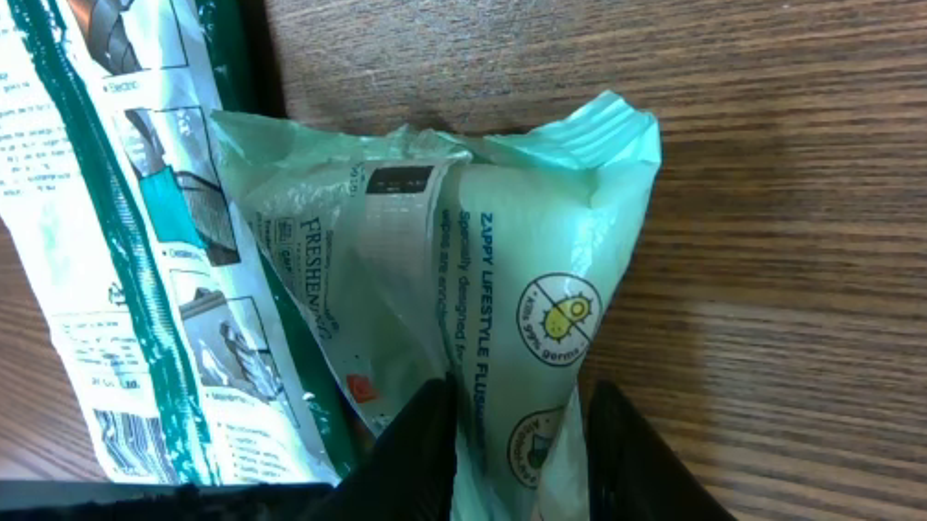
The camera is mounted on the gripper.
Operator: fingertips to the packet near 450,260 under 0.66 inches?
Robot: no
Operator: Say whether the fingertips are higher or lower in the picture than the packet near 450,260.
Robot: lower
